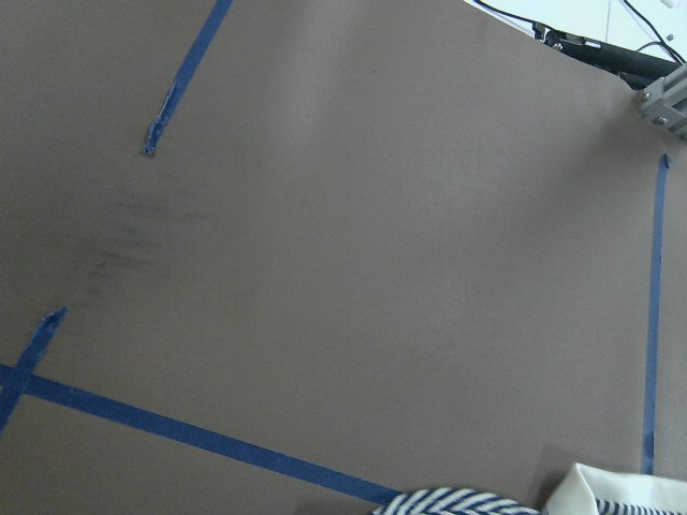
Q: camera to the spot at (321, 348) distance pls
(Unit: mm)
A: 308
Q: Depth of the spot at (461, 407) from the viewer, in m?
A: 0.321
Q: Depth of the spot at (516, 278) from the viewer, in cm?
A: 36.6
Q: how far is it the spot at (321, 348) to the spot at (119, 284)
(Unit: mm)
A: 123
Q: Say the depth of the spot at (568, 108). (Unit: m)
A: 0.439
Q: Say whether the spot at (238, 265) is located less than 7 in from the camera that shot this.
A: No.
